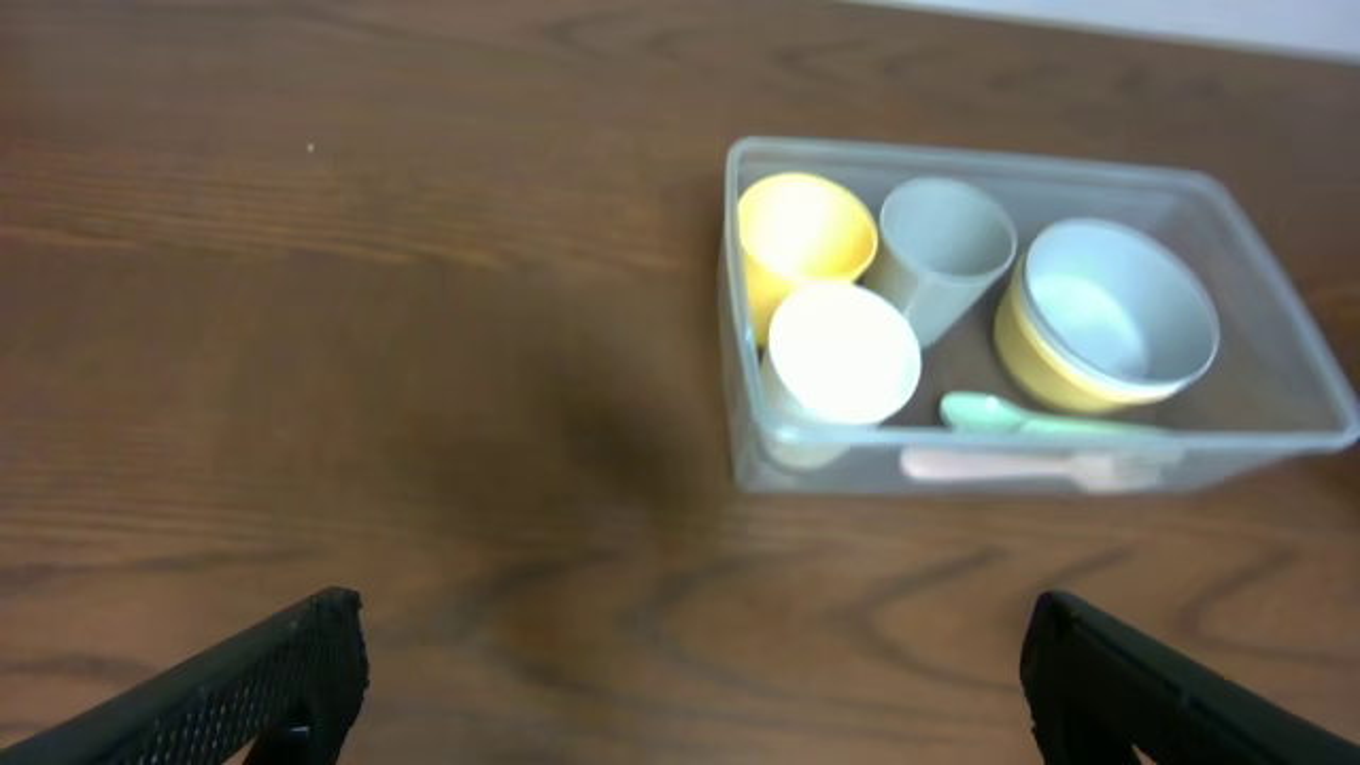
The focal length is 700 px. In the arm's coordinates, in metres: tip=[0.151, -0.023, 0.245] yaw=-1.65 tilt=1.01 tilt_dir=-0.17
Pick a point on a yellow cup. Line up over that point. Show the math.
Yellow cup: pixel (804, 222)
Spot straight below the gripper: (595, 755)
Offset right in the image ≈ 0.096 m
Offset up in the image ≈ 0.271 m
Image right, in the arm's axes = (cos(yaw), sin(yaw)) = (cos(-1.65), sin(-1.65)) = (-0.079, -0.997)
Image up, in the arm's axes = (-sin(yaw), cos(yaw)) = (0.997, -0.079)
Move = offset right × image right + offset up × image up = 0.096 × (-0.079, -0.997) + 0.271 × (0.997, -0.079) = (0.263, -0.117) m
New position = tip + move = (0.151, -0.023) + (0.263, -0.117) = (0.414, -0.140) m
Length of the move = √(0.263² + (-0.117)²) = 0.288 m
Already lined up (within 0.02 m)? 0.288 ≥ 0.02, so no
